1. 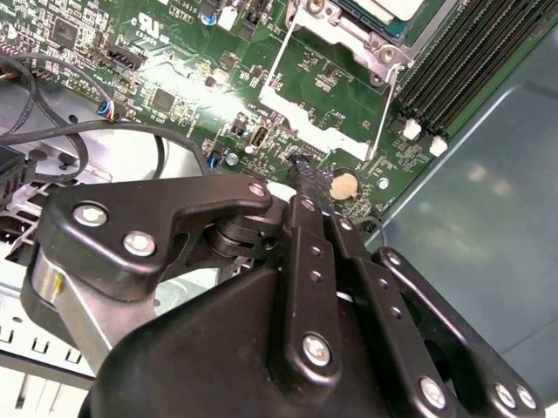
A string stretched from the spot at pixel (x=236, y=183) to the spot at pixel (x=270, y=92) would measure 5.8 cm.
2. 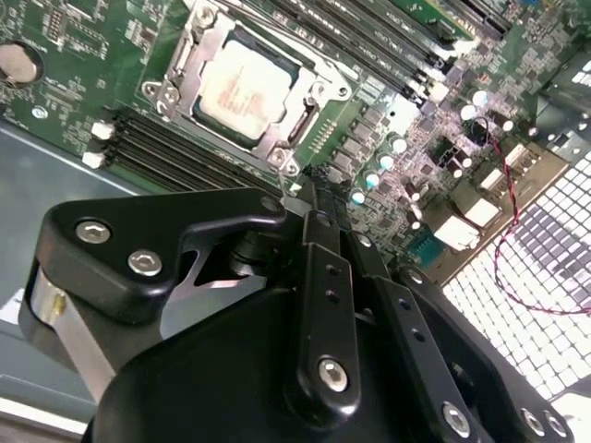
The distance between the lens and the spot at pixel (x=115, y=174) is 23.4 cm.
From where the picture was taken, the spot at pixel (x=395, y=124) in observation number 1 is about 18.9 cm away.
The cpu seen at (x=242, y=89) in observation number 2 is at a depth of 19.8 cm.
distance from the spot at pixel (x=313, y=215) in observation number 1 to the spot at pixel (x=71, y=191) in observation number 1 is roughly 7.4 cm
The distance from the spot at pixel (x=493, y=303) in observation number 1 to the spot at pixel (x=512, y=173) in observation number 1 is 6.5 cm.
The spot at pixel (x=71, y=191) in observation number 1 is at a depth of 7.4 cm.
